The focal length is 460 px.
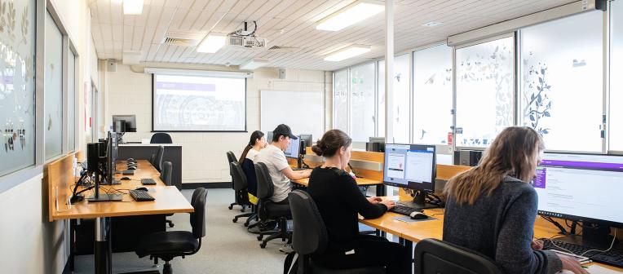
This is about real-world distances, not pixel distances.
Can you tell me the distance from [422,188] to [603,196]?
48.9 inches

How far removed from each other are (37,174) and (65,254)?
1575 millimetres

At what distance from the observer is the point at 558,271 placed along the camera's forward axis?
1.70 metres

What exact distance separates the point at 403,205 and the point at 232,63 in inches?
271

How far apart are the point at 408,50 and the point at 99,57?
559cm

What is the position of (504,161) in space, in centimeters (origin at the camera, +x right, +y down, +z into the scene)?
(77, 10, 184)

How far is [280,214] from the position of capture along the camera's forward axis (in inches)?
175

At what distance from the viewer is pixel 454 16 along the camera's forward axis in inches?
217

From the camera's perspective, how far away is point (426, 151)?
316 centimetres

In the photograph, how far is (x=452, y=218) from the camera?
6.23 feet

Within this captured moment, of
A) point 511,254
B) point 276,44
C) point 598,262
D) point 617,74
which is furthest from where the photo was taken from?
point 276,44

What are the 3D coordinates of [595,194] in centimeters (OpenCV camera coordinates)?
(126, 26, 205)

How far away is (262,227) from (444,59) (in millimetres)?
3893

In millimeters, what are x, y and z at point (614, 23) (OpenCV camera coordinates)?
(3096, -1163, 4711)

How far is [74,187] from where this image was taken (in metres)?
3.61

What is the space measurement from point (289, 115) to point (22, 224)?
27.2 ft

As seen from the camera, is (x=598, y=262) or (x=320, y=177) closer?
(x=598, y=262)

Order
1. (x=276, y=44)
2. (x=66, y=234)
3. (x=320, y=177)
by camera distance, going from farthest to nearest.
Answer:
(x=276, y=44)
(x=66, y=234)
(x=320, y=177)

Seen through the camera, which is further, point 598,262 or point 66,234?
point 66,234

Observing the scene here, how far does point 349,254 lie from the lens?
2.58 m

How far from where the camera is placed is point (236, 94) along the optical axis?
990 cm

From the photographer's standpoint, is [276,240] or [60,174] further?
[276,240]

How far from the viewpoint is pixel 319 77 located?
10531 millimetres
